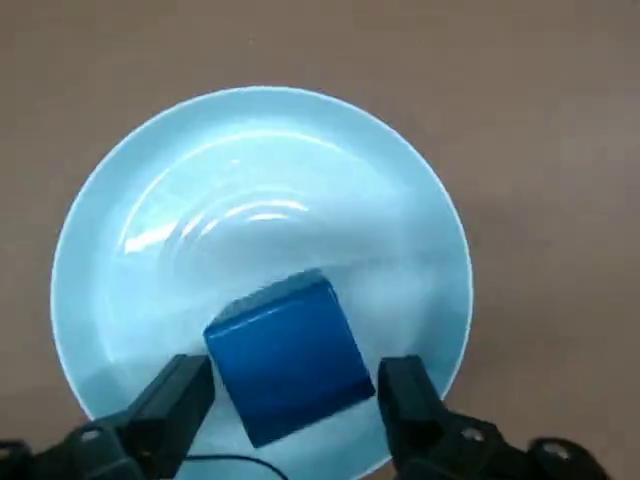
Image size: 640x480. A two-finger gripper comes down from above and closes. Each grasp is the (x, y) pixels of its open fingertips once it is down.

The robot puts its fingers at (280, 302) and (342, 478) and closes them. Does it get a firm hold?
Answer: No

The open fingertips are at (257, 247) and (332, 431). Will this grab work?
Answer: Yes

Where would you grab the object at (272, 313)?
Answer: [[211, 377], [365, 310]]

